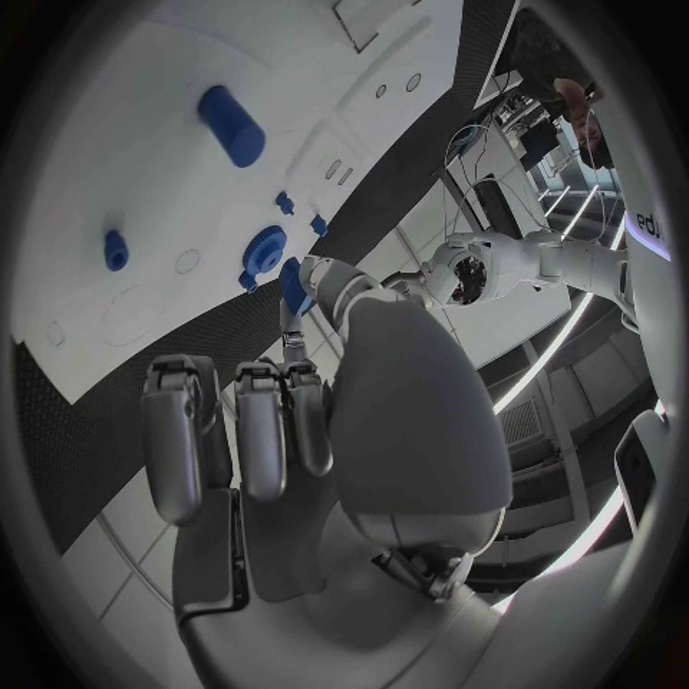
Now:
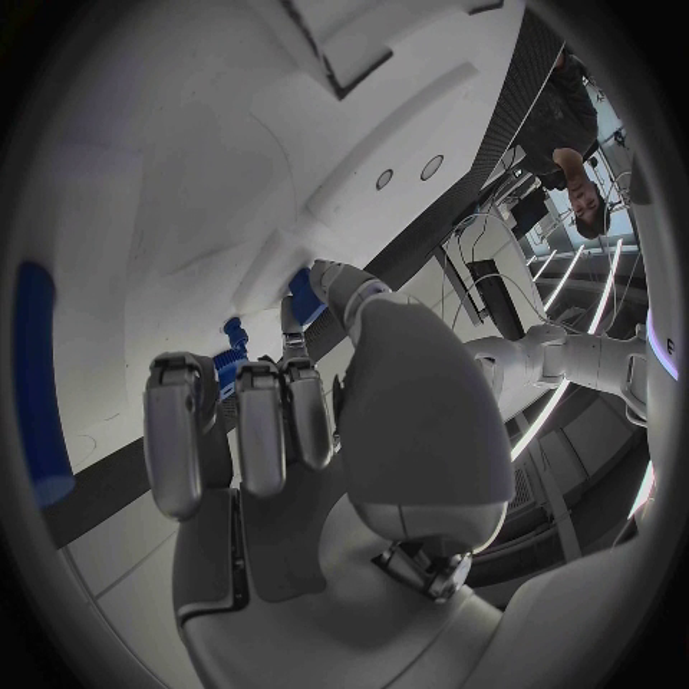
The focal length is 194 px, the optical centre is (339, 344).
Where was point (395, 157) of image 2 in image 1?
[386, 77]
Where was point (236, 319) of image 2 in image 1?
[284, 191]
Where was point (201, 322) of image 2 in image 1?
[265, 186]
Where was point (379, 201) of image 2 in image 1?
[379, 107]
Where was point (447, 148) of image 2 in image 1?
[423, 69]
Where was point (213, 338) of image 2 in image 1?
[268, 206]
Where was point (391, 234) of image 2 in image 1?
[390, 136]
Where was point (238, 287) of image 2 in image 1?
[291, 162]
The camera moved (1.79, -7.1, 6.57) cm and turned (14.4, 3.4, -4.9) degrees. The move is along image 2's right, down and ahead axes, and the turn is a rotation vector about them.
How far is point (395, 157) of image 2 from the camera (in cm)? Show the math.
Same point in image 1: (386, 77)
Lens distortion: too large to triangulate
Depth ≈ 8.6 cm
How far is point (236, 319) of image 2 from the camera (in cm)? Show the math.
Same point in image 1: (284, 191)
Lens distortion: too large to triangulate
Depth ≈ 13.2 cm
